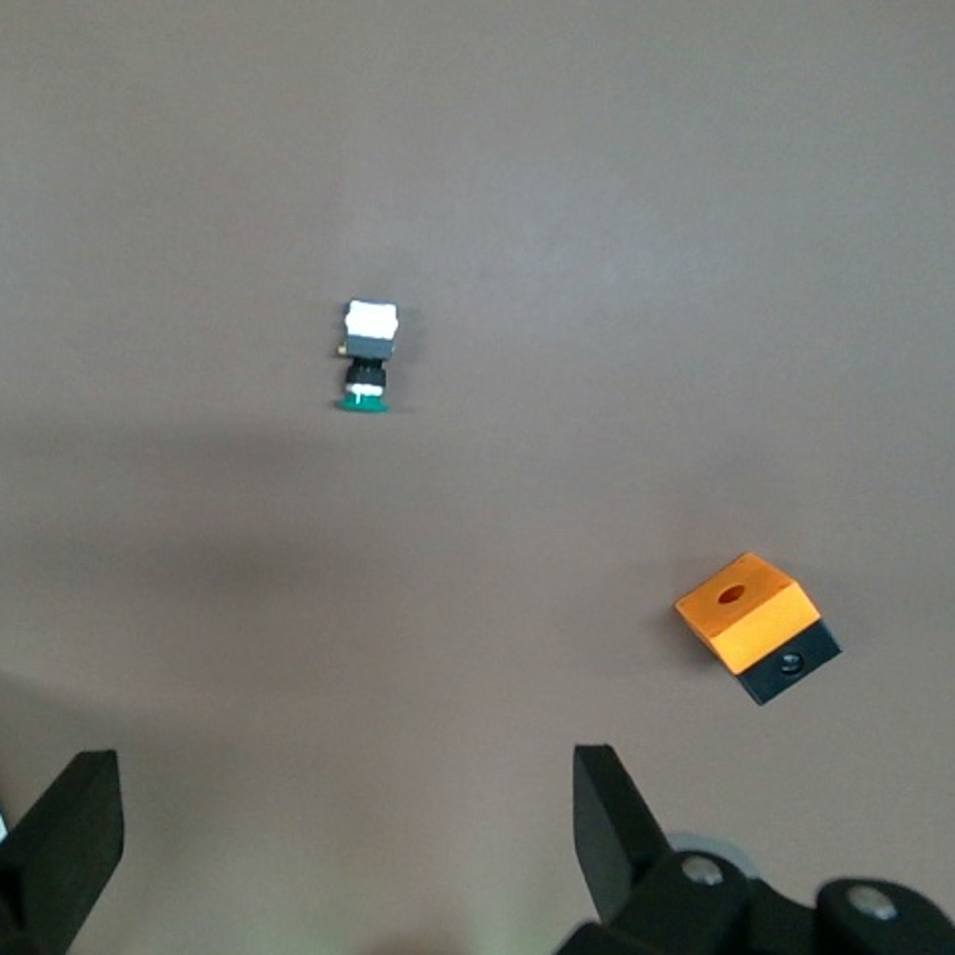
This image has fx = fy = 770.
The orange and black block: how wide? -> 0.071 m
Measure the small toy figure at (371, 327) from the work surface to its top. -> 0.029 m
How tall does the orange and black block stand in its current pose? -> 0.077 m
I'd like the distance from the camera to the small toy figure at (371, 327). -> 0.537 m
